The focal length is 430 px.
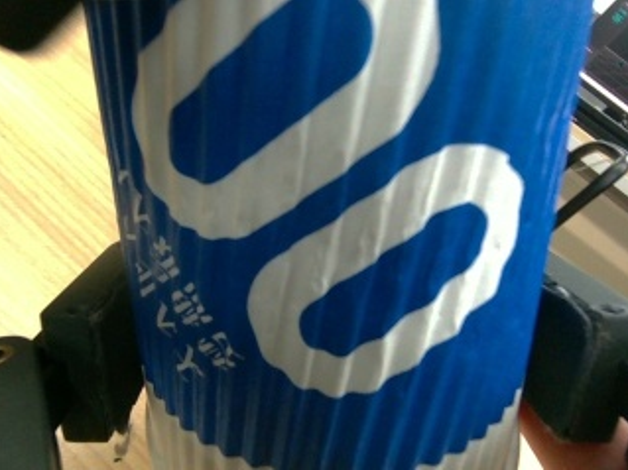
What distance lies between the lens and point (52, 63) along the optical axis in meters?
0.238

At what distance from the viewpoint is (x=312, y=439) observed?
4.9cm

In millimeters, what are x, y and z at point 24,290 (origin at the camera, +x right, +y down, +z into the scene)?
(-97, 19, 136)

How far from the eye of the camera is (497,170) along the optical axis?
0.140ft

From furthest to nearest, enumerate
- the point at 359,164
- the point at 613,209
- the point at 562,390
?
the point at 613,209 > the point at 562,390 > the point at 359,164

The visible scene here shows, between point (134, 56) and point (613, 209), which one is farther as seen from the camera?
point (613, 209)

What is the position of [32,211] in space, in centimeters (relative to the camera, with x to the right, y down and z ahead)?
(-11.1, -0.9, 16.0)

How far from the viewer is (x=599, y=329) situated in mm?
62

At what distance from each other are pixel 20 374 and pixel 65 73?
24.3 centimetres

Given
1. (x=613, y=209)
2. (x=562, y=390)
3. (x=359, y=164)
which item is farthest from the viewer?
(x=613, y=209)

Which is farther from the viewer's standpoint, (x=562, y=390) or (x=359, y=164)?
(x=562, y=390)

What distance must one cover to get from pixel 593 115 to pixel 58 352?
1192mm

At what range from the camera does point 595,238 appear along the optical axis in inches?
55.97

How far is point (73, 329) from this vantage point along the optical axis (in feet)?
0.188

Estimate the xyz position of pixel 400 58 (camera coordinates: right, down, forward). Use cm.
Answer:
(0.7, -1.5, 3.6)

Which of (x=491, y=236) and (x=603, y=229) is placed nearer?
(x=491, y=236)

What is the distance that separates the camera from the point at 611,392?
0.068 m

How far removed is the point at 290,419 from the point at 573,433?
0.048m

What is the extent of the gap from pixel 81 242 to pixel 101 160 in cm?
5.8

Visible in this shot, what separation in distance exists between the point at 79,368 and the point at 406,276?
1.88 inches

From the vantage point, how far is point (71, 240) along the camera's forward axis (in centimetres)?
16.1

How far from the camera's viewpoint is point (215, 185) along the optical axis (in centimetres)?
4.0
